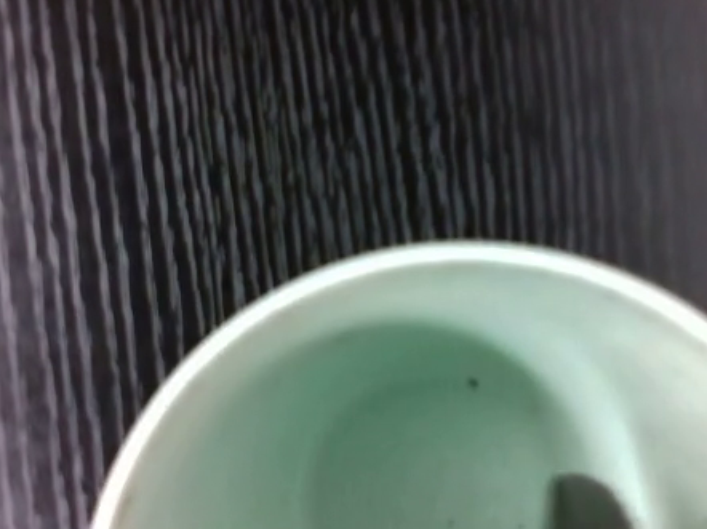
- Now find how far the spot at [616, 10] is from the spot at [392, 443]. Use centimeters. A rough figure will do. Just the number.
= 10
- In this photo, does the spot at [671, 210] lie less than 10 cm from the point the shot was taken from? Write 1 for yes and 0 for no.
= 0
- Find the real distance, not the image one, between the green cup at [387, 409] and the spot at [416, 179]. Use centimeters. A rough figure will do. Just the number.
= 5
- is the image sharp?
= No, it's rather soft and blurry overall.
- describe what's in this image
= A close-up looking down into a pale green cup or bowl on a dark ridged surface, with a dark blurry object at the bottom edge.
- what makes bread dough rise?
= yeast
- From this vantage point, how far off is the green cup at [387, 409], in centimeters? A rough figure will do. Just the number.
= 19
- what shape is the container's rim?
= round
